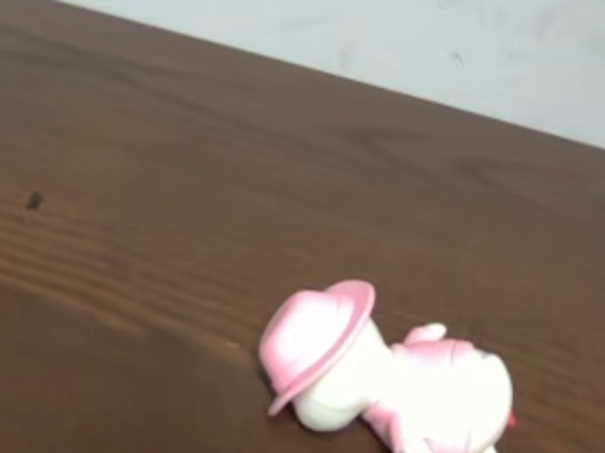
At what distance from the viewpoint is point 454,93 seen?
0.60m

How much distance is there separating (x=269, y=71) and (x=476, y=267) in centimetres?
25.9

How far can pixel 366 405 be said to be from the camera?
0.29m

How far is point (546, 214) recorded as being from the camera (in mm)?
497

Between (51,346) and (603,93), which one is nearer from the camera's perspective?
(51,346)

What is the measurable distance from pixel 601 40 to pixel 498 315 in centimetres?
28.1

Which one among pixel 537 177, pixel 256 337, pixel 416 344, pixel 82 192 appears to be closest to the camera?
pixel 416 344

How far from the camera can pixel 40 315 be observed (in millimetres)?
325

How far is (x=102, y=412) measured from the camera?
29.0 cm

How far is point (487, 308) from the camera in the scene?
397 millimetres

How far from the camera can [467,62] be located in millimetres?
587

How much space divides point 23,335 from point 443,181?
0.993 ft

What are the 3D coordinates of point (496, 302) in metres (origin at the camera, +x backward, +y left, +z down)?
(-0.405, -0.110, 0.043)

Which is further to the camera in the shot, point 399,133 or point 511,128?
point 511,128

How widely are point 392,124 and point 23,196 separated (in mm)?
286

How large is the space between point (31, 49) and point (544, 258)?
1.307 feet

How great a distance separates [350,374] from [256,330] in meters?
0.08

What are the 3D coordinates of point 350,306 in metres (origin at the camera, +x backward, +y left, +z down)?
(-0.289, -0.020, 0.033)

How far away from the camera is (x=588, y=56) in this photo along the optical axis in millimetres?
565

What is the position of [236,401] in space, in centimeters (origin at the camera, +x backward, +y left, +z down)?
(-30.9, 2.9, 7.6)

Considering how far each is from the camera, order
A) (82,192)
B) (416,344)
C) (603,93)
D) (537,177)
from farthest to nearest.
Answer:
(603,93)
(537,177)
(82,192)
(416,344)

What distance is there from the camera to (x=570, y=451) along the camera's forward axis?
32.6 cm

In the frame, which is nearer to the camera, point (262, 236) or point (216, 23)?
point (262, 236)
